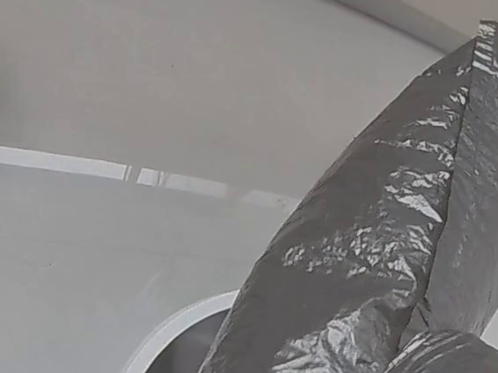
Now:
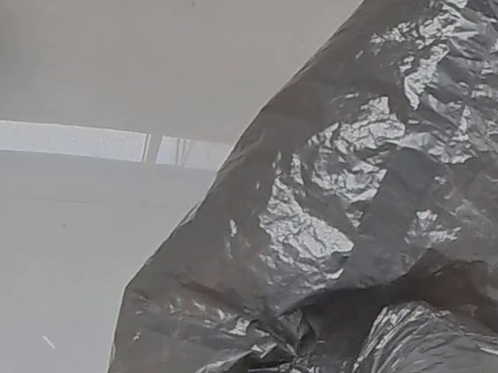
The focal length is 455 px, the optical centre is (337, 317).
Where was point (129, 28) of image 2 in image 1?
[115, 87]
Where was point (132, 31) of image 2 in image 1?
[117, 89]
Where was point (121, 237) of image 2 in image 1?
[101, 276]
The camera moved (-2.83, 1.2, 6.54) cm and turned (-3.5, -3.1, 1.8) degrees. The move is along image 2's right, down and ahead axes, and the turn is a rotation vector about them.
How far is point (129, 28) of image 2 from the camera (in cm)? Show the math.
Match in image 1: (115, 87)
Lens distortion: too large to triangulate
Depth: about 41.9 cm
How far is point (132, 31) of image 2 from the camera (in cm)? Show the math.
Match in image 1: (117, 89)
Lens distortion: too large to triangulate
Depth: about 42.1 cm
